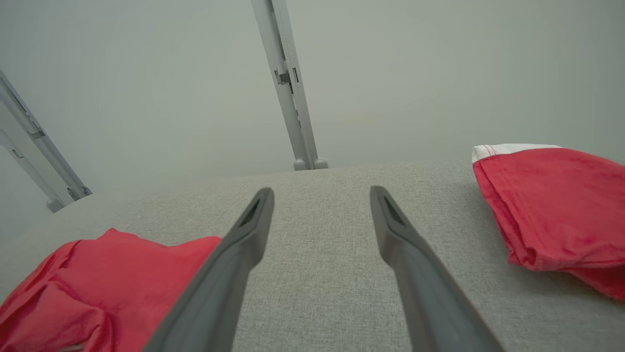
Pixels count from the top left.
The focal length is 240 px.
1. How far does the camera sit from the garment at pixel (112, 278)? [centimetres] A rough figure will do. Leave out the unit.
22
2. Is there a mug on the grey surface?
No, there is no mug on the grey surface.
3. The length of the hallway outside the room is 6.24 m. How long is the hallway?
The hallway is 6.24 m long.
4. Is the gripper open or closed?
Open
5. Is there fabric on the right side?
Yes, there is fabric on the right side.
